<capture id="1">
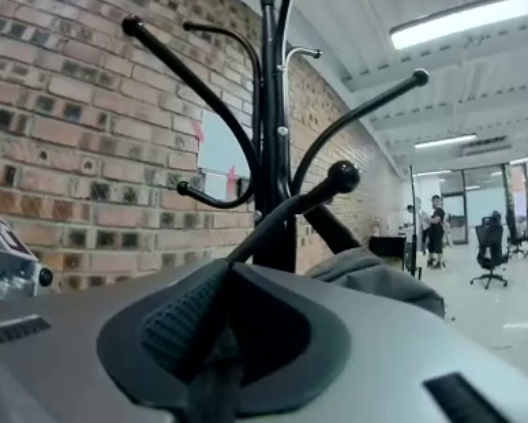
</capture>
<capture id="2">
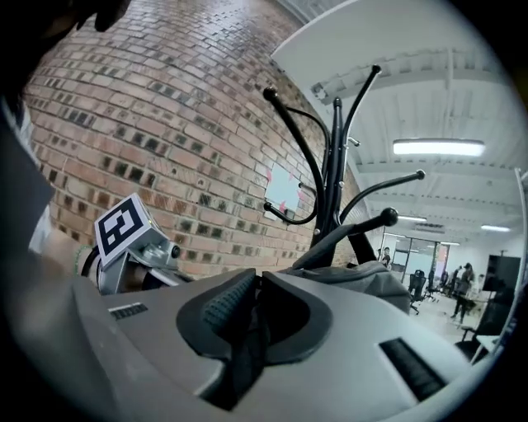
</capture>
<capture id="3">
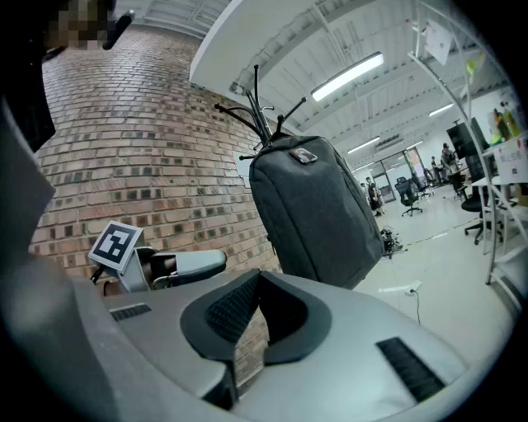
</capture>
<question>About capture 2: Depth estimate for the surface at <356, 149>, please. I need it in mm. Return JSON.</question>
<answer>{"answer_mm": 1668}</answer>
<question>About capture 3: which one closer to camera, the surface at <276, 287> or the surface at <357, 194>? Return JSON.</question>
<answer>{"answer": "surface at <276, 287>"}</answer>
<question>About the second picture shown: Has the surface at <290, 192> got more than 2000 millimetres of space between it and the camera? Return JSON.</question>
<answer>{"answer": false}</answer>
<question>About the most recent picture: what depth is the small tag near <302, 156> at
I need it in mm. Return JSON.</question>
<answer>{"answer_mm": 276}</answer>
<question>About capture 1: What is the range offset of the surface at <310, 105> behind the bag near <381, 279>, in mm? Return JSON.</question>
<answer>{"answer_mm": 1105}</answer>
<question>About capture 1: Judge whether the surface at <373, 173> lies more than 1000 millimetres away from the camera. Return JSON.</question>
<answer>{"answer": true}</answer>
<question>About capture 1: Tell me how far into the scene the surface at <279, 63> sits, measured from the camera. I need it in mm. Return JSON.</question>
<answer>{"answer_mm": 233}</answer>
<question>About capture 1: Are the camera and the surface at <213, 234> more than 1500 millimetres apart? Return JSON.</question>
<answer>{"answer": false}</answer>
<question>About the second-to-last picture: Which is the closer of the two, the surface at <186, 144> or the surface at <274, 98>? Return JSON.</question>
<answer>{"answer": "surface at <274, 98>"}</answer>
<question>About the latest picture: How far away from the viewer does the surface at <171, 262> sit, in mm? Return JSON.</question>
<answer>{"answer_mm": 132}</answer>
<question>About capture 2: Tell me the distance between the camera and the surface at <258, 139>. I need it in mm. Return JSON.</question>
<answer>{"answer_mm": 613}</answer>
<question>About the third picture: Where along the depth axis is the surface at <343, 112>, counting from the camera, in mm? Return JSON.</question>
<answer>{"answer_mm": 2013}</answer>
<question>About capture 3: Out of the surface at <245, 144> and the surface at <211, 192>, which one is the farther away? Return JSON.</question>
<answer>{"answer": "surface at <245, 144>"}</answer>
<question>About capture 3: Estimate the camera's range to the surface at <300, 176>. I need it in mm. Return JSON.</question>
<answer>{"answer_mm": 246}</answer>
